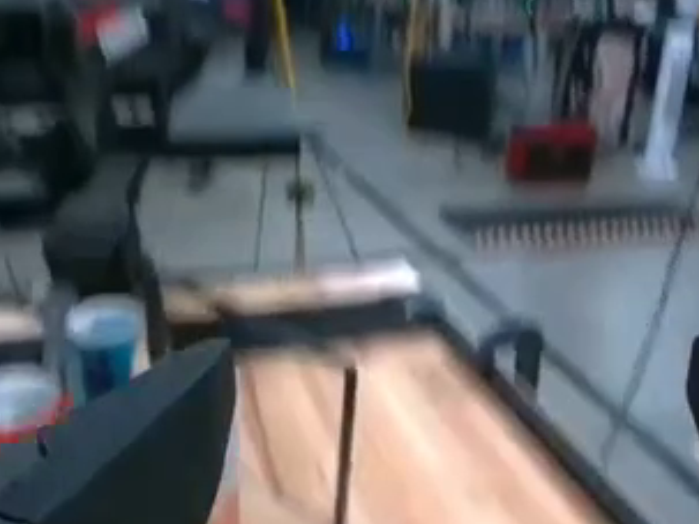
By my estimate, the spot at x=301, y=141 is 4 feet from the camera.
The scene depth at the spot at x=344, y=5 is 18 feet.
Relative to the camera, the spot at x=471, y=111 sits at a depth of 16 feet.
In the depth comparison of the spot at x=243, y=264 and the spot at x=538, y=17, the closer one is the spot at x=243, y=264.
The Euclidean distance from the spot at x=42, y=12 to the spot at x=538, y=17 measures 16 feet.
The spot at x=395, y=15 appears at a camera distance of 18 feet.
